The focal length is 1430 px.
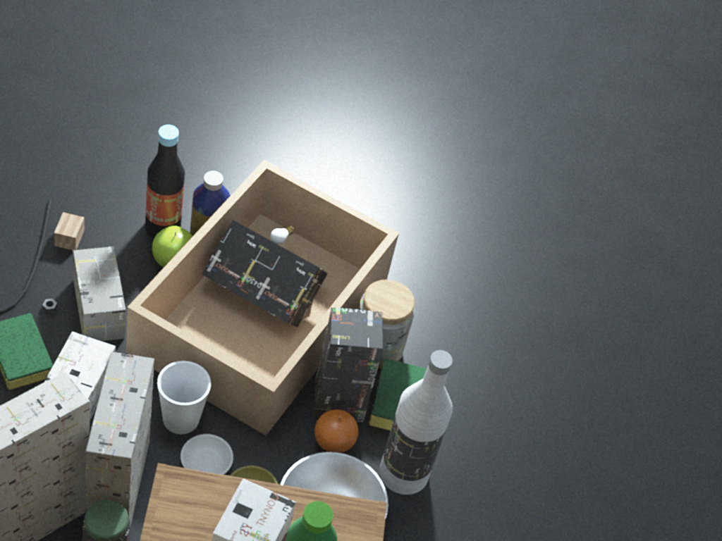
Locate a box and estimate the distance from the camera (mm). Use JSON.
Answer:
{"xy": [99, 294], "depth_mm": 2207}

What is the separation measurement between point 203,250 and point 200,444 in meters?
0.33

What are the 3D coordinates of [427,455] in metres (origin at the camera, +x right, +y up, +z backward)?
(0.096, -0.268, -2.071)

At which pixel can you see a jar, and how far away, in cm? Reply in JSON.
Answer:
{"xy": [106, 522], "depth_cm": 191.9}

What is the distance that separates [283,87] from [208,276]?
52.5cm

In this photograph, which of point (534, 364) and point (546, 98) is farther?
point (546, 98)

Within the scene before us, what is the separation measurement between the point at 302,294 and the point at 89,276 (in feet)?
1.09

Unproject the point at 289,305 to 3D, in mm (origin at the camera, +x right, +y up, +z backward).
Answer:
(-112, -55, -2249)

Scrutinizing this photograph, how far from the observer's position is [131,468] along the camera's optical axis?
74.83 inches

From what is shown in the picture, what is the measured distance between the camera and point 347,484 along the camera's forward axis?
213.7 cm

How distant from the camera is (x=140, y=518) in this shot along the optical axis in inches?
81.23

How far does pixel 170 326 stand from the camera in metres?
2.13

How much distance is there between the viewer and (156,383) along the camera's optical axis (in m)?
2.21

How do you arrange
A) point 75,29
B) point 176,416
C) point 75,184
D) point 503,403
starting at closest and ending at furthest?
point 176,416 → point 503,403 → point 75,184 → point 75,29

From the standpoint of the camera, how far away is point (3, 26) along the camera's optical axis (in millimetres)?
2651

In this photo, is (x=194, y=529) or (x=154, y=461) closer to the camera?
(x=194, y=529)

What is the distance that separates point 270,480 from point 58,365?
35.8cm

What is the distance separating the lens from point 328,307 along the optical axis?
234.8cm

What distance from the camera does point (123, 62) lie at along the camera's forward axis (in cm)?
263.8
